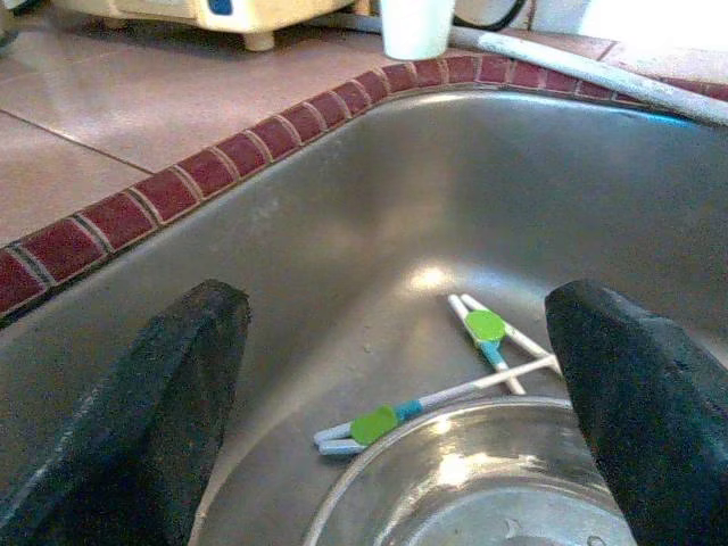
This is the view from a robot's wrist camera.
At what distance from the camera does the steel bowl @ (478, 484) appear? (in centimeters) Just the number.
18.5
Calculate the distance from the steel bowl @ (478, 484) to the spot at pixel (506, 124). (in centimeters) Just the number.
18.7
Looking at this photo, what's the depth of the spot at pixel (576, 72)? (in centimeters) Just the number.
23.8
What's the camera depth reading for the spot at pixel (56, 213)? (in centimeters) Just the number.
14.9
